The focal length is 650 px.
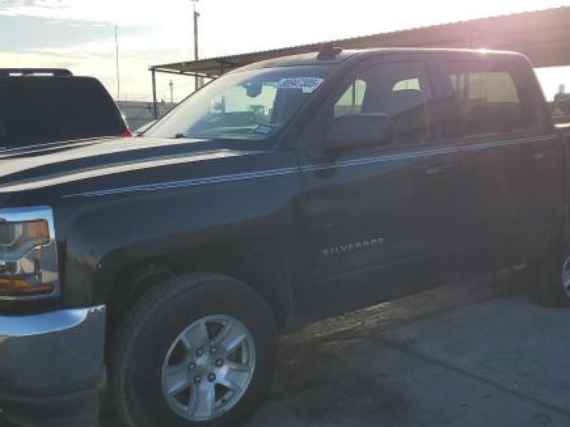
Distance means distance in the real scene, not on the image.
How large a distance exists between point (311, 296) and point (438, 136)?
53.5 inches

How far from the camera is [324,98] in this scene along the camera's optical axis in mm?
3649

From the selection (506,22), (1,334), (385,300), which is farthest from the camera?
(506,22)

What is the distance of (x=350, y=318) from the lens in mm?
5008

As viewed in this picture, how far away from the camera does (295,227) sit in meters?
3.43

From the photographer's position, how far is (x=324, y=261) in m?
3.57

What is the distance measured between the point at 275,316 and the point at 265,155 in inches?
35.0

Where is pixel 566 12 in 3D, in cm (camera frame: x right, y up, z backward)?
(627, 447, -1445)

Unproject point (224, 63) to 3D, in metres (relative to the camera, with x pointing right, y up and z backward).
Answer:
(-2.36, 5.91, -26.06)

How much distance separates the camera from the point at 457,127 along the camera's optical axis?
4228mm

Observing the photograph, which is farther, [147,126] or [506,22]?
[506,22]

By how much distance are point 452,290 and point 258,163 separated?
298 cm

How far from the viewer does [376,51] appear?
4.00 meters

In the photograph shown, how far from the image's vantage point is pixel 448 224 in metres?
4.11

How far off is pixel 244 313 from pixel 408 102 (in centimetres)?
176

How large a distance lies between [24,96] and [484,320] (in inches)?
228

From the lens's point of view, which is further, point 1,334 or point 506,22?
point 506,22

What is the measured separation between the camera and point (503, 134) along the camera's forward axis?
4.51 meters

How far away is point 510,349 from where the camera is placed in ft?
14.1

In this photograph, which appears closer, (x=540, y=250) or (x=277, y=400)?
(x=277, y=400)

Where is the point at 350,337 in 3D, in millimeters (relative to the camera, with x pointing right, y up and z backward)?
(470, -887, -4616)

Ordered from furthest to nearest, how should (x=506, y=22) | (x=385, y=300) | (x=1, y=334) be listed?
(x=506, y=22), (x=385, y=300), (x=1, y=334)

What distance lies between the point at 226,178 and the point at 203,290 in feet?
1.84
